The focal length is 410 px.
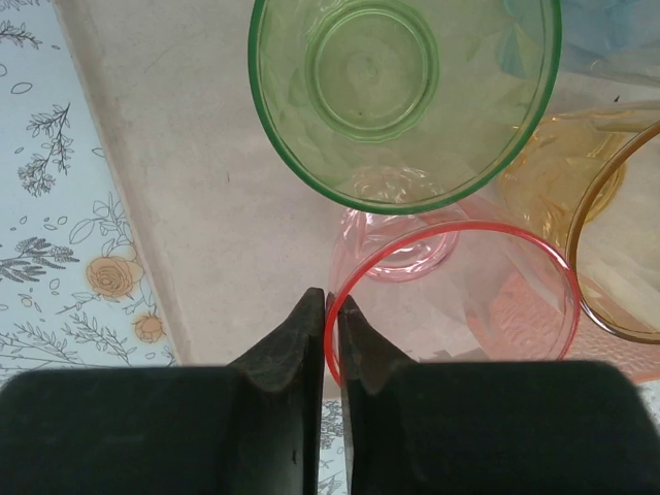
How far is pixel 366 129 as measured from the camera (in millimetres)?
199

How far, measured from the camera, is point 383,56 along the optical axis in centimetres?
18.8

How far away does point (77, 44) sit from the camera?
18.6cm

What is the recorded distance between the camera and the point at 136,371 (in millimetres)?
35

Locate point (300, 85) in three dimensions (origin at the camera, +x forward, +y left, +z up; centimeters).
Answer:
(19.3, 1.2, 7.8)

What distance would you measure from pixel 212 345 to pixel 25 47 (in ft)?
0.60

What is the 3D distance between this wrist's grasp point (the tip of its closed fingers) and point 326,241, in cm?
7.8

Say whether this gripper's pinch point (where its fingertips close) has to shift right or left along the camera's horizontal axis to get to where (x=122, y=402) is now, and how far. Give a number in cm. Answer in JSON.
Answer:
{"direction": "left", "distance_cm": 1.8}

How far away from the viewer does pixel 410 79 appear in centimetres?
19.2

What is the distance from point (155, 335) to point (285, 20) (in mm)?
194

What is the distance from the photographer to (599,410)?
0.104ft

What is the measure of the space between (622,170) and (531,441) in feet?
0.76

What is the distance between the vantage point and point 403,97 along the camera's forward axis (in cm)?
19.5

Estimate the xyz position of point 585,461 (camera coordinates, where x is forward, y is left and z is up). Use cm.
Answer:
(3.0, -1.9, -1.6)

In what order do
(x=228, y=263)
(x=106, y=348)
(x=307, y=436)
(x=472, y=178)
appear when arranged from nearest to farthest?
(x=307, y=436) → (x=472, y=178) → (x=228, y=263) → (x=106, y=348)

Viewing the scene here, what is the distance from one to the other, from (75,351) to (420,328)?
21.9 cm

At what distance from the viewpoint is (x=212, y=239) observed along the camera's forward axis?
0.733 feet

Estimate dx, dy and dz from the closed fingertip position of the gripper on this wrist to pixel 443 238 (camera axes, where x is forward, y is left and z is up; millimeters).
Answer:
(73, -64, 24)

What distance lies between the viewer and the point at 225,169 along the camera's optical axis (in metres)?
0.21

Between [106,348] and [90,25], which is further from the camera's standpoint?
[106,348]

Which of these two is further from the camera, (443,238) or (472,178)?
(443,238)

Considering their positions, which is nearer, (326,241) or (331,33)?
(331,33)

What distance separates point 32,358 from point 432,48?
29.9 cm

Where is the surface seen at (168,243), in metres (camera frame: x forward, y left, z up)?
(0.224, 0.088, 0.002)

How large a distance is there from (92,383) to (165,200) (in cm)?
19.6

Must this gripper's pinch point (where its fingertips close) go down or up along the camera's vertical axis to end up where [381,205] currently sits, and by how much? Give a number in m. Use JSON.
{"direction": "up", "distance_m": 0.032}

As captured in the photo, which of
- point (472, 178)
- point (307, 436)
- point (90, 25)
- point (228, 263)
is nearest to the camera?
point (307, 436)
